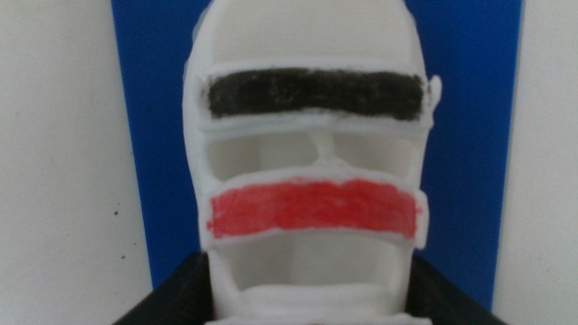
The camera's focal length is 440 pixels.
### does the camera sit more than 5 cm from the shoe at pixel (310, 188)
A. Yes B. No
A

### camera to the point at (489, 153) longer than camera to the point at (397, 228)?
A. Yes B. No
A

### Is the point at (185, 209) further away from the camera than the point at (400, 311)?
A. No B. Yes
B

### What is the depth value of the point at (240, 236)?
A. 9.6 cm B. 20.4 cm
A

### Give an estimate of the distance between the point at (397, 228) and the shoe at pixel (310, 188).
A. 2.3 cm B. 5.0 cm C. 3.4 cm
A

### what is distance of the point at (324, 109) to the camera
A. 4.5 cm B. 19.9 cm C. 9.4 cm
C

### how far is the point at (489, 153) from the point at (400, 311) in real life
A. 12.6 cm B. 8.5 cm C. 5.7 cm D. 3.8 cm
C

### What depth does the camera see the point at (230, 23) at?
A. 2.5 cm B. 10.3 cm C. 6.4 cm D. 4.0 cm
B

